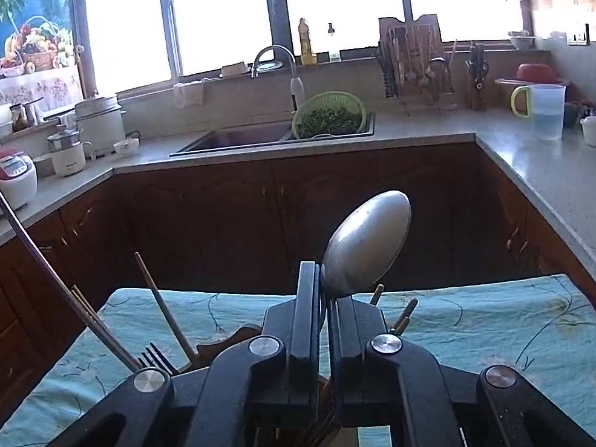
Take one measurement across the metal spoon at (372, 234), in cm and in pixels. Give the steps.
Real span: about 3.6 cm
Edge pixels: (329, 294), (403, 193)
Apparent span = sqrt((403 - 329)^2 + (294 - 193)^2) = 125 px
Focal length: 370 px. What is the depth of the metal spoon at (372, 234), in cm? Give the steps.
Distance = focal length * real span / apparent span = 370 * 3.6 / 125 = 10.7 cm
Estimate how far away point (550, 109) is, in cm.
91.7
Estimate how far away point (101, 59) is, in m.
2.105
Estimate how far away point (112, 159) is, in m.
1.516
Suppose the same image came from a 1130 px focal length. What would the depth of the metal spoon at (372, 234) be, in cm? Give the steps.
Distance = focal length * real span / apparent span = 1130 * 3.6 / 125 = 32.5 cm
